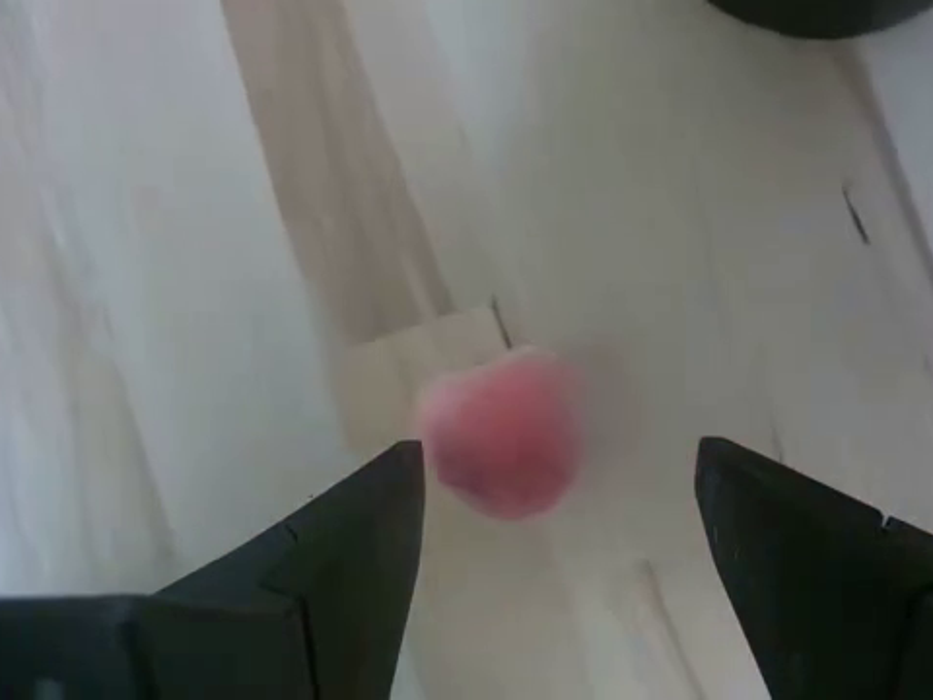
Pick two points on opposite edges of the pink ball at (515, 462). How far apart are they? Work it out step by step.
Physical span ≈ 3.2 cm
Edge pixels: (480, 369), (535, 514)
Apparent span = √((535 − 480)² + (514 − 369)²) = 155 px
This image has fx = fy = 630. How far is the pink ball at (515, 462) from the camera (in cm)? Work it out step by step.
Depth = focal length × physical span / apparent span = 630 × 3.2 / 155 = 13.0 cm
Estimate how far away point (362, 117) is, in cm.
13.8
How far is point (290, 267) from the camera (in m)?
0.137
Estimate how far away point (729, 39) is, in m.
0.137
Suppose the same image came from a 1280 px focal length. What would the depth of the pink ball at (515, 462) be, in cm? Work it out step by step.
Depth = focal length × physical span / apparent span = 1280 × 3.2 / 155 = 26.4 cm
